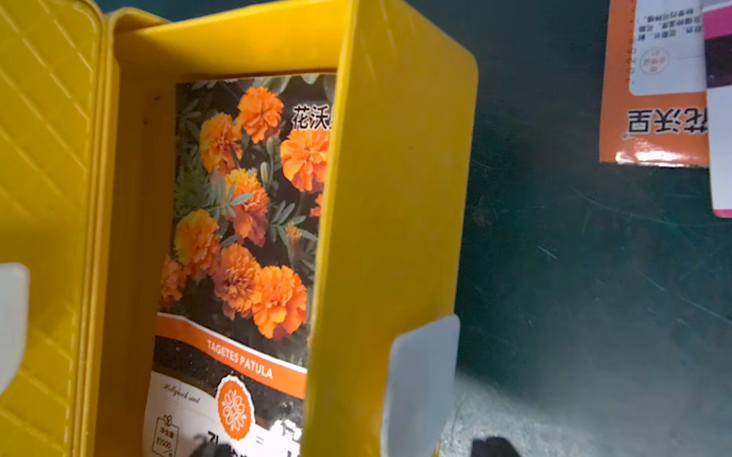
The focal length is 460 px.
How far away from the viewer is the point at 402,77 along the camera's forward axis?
11.3cm

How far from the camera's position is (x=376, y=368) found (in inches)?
4.63

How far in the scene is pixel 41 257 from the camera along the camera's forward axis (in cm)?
13.2

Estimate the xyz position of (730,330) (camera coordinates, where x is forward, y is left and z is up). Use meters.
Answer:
(0.174, -0.130, -0.034)

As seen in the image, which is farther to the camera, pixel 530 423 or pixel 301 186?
pixel 530 423

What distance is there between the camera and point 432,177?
12.9 cm

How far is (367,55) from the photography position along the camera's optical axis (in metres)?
0.101

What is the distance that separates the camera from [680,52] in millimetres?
179

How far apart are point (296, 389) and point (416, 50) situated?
123 millimetres

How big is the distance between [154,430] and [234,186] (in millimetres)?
120

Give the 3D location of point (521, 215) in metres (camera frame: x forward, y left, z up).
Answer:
(0.215, -0.070, 0.006)

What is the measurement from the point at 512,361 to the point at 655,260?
0.235 ft

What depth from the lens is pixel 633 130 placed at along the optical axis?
0.617 feet

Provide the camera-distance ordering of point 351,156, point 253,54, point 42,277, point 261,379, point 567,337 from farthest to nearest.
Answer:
point 567,337, point 261,379, point 253,54, point 42,277, point 351,156

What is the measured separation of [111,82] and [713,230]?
21.6 cm

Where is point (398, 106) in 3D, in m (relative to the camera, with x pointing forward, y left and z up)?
(0.113, -0.008, 0.028)

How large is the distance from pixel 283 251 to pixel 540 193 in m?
0.116

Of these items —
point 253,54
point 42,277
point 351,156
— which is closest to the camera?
point 351,156

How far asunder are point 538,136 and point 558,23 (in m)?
0.046

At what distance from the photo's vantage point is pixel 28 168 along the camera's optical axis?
0.127 metres

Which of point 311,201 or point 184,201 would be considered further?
point 184,201

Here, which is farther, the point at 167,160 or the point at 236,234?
the point at 167,160

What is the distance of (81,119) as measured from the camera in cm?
13.7
